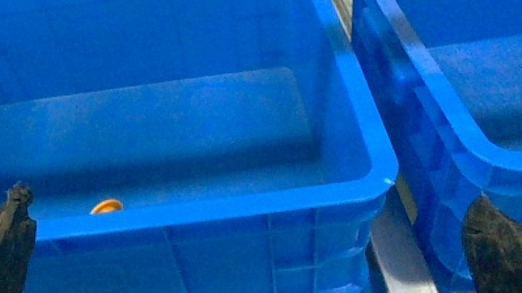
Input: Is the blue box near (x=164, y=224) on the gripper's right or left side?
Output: left
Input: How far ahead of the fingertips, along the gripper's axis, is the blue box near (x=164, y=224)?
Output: ~0.152 metres
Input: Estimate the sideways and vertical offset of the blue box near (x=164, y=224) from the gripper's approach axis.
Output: 0.031 metres to the left, 0.144 metres down
